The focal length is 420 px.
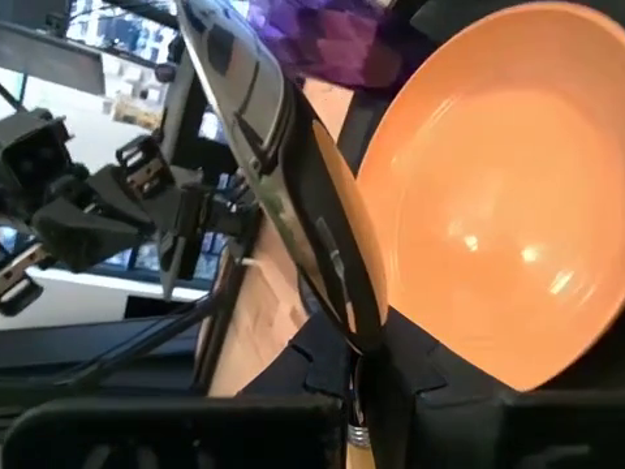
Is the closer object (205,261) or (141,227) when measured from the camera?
(141,227)

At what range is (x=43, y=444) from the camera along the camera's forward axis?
3.5 cm

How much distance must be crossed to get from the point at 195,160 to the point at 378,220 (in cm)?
78.5

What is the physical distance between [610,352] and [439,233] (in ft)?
0.465

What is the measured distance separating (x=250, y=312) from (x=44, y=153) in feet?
1.385

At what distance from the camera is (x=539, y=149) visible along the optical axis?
0.838 feet

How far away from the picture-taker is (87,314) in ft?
11.401

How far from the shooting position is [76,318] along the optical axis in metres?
3.435

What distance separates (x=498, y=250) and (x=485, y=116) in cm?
10.1

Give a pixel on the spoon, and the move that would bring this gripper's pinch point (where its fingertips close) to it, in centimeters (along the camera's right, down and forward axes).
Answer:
(261, 124), offset (-1.9, -3.6, -4.3)

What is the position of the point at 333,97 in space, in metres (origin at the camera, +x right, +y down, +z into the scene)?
(0.029, -0.183, 0.563)

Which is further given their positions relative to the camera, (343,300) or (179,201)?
(179,201)

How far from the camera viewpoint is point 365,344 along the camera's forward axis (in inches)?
2.99

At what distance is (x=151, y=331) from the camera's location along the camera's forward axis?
773mm

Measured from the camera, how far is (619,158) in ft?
0.656

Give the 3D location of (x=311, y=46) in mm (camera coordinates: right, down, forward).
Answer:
(0, -147, 330)

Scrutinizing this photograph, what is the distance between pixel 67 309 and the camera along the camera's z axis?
134.64 inches

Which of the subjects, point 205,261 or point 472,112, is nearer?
point 472,112
